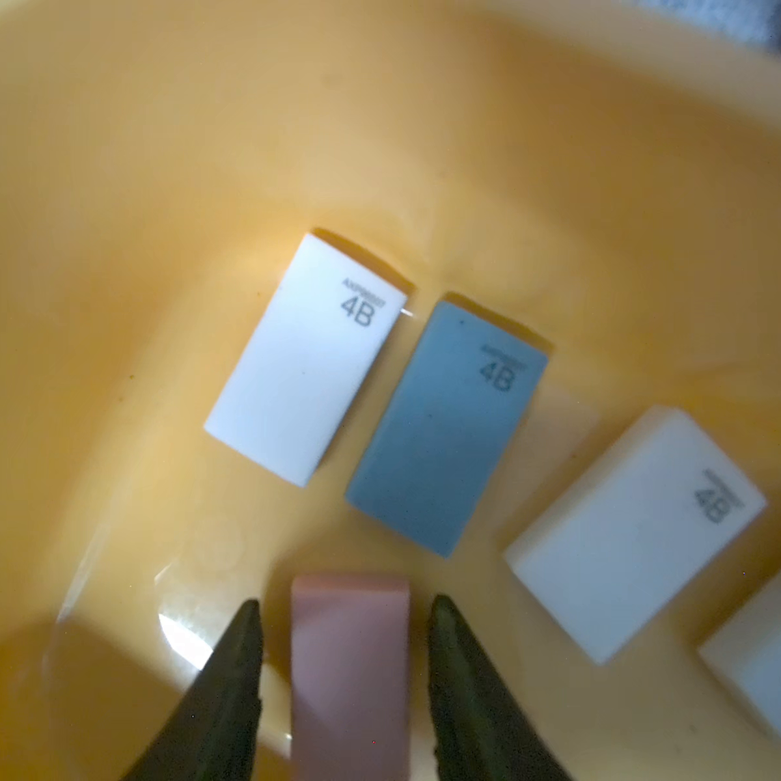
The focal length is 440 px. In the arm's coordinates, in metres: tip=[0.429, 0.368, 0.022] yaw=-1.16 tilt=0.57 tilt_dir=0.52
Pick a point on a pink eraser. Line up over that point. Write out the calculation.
Pink eraser: at (350, 611)
Where the gripper would land: (348, 629)
Error right in the image ≈ 0.001 m
Error up in the image ≈ 0.005 m
Image right, in the arm's axes = (cos(yaw), sin(yaw)) = (cos(-1.16), sin(-1.16)) = (0.399, -0.917)
Image up, in the arm's axes = (-sin(yaw), cos(yaw)) = (0.917, 0.399)
Move = error right × image right + error up × image up = 0.001 × (0.399, -0.917) + 0.005 × (0.917, 0.399) = (0.005, 0.001) m
Target = tip + move = (0.429, 0.368) + (0.005, 0.001) = (0.434, 0.369) m
Distance to move = √(0.005² + 0.001²) = 0.005 m
Lined up to begin with (within 0.02 m)? 0.005 < 0.02, so yes
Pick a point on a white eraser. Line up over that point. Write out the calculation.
White eraser: at (658, 506)
Where the gripper would land: (348, 629)
Error right in the image ≈ 0.060 m
Error up in the image ≈ 0.027 m
Image right, in the arm's axes = (cos(yaw), sin(yaw)) = (cos(-1.16), sin(-1.16)) = (0.399, -0.917)
Image up, in the arm's axes = (-sin(yaw), cos(yaw)) = (0.917, 0.399)
Move = error right × image right + error up × image up = 0.060 × (0.399, -0.917) + 0.027 × (0.917, 0.399) = (0.049, -0.044) m
Target = tip + move = (0.429, 0.368) + (0.049, -0.044) = (0.478, 0.324) m
Distance to move = √(0.049² + (-0.044)²) = 0.066 m
Lined up to begin with (within 0.02 m)? 0.066 ≥ 0.02, so no
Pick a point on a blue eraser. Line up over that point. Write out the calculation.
Blue eraser: at (459, 402)
Where the gripper would land: (348, 629)
Error right in the image ≈ 0.023 m
Error up in the image ≈ 0.046 m
Image right, in the arm's axes = (cos(yaw), sin(yaw)) = (cos(-1.16), sin(-1.16)) = (0.399, -0.917)
Image up, in the arm's axes = (-sin(yaw), cos(yaw)) = (0.917, 0.399)
Move = error right × image right + error up × image up = 0.023 × (0.399, -0.917) + 0.046 × (0.917, 0.399) = (0.051, -0.003) m
Target = tip + move = (0.429, 0.368) + (0.051, -0.003) = (0.480, 0.365) m
Distance to move = √(0.051² + (-0.003)²) = 0.051 m
Lined up to begin with (within 0.02 m)? 0.051 ≥ 0.02, so no
